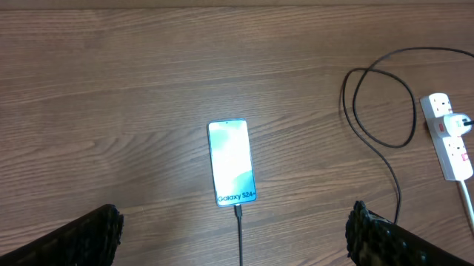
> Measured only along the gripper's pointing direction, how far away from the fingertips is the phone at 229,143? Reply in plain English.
The axial distance from the jaws to the phone at 229,143 is 33.3cm.
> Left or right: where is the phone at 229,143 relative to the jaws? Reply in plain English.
Relative to the gripper, the phone at 229,143 is on the left.
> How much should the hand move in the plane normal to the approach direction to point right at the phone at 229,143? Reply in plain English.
The alignment correction needed for the phone at 229,143 in the gripper's frame is 1.5cm to the left and 14.7cm down.
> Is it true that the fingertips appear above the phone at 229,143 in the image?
No.
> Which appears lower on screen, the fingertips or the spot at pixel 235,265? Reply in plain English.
The spot at pixel 235,265 is lower in the photo.
